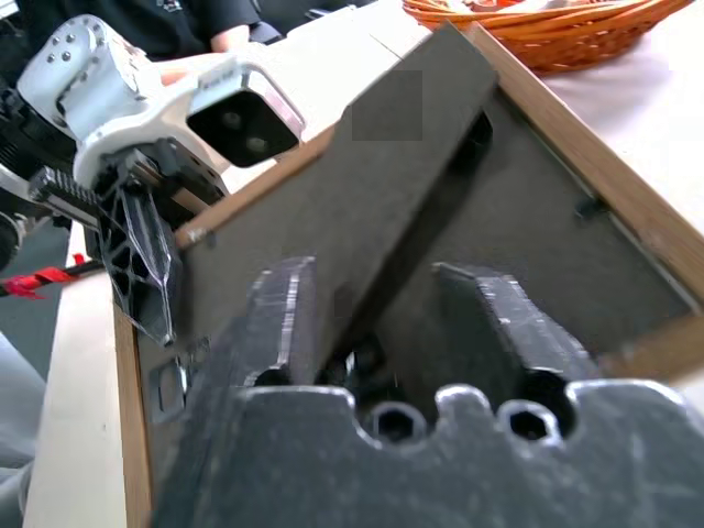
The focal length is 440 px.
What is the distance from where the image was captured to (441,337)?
0.344ft

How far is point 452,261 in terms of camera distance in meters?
0.11

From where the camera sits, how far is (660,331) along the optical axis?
0.295 ft

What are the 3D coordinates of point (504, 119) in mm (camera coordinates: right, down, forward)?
(49, -44, 133)

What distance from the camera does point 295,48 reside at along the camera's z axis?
0.55m

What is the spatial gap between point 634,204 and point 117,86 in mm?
212

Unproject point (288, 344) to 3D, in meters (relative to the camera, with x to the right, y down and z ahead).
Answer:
(-0.008, 0.012, 0.063)

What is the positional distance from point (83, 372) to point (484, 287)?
1.074 feet

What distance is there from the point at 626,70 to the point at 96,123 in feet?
1.11

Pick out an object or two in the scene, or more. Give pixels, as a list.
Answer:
- fold-out stand [407, 177]

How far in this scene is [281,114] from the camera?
0.588 feet

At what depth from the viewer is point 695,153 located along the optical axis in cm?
24.0

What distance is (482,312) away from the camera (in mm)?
75

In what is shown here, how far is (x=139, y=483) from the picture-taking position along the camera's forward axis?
15.1 centimetres

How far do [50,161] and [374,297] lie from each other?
21.7 cm

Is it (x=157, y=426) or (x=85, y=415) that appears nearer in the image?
(x=157, y=426)

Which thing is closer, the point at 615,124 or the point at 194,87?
the point at 194,87

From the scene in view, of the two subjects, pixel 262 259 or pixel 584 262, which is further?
pixel 262 259
